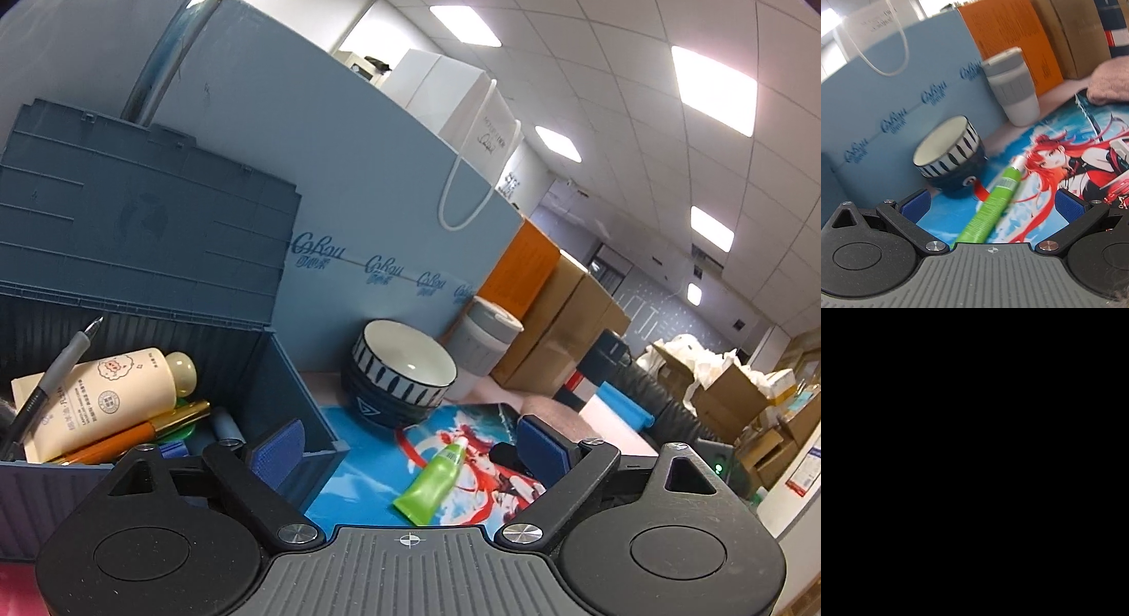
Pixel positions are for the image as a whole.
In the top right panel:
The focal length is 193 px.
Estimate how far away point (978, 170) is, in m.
0.28
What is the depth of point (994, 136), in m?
0.40
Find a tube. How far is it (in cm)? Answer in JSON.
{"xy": [994, 205], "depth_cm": 22.9}
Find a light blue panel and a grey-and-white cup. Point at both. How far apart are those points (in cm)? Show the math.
Light blue panel: pixel (901, 97), depth ≈ 29.5 cm
Grey-and-white cup: pixel (1014, 86), depth ≈ 32.9 cm
Gap in the image plane ≈ 19.5 cm
Depth gap = 32.9 - 29.5 = 3.4 cm
Straight-line distance = √(gap in the image plane² + depth gap²) = √(19.5² + 3.4²) = 19.8 cm
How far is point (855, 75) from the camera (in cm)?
24.2
